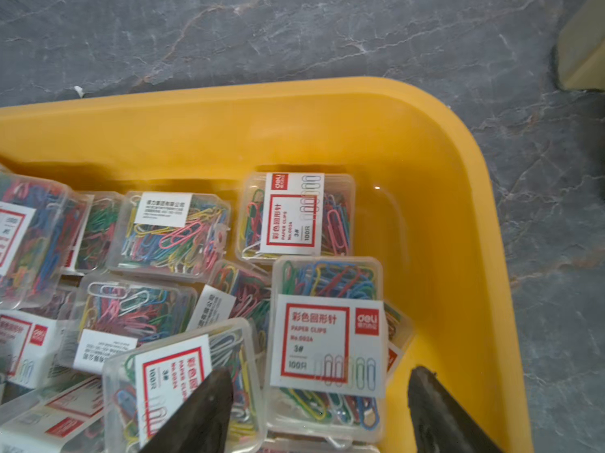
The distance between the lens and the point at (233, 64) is 22.9 centimeters.
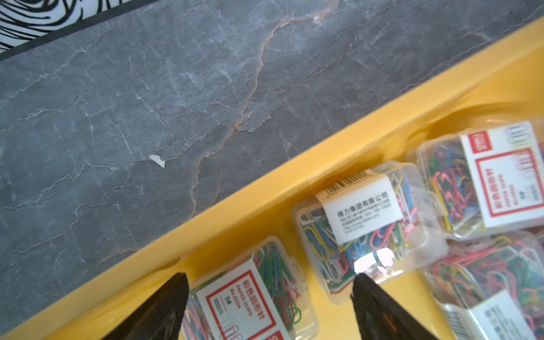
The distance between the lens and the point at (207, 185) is 13.7 centimeters.
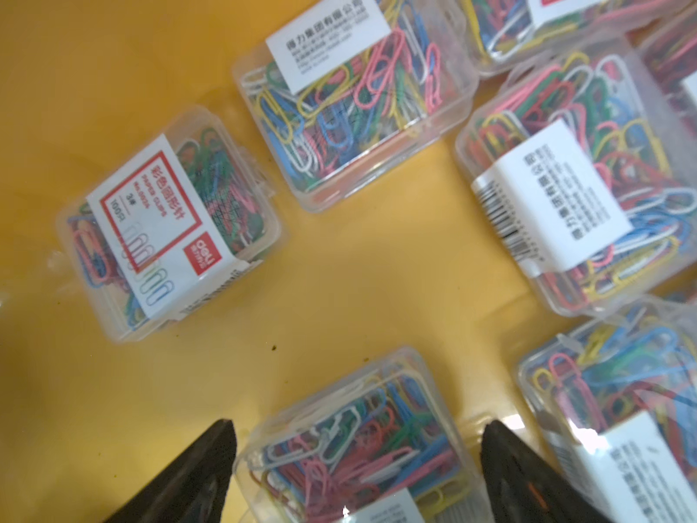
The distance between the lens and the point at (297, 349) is 11.5 centimeters.
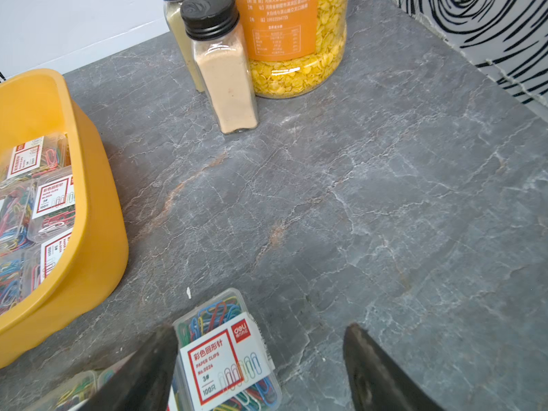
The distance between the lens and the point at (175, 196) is 22.5 centimeters.
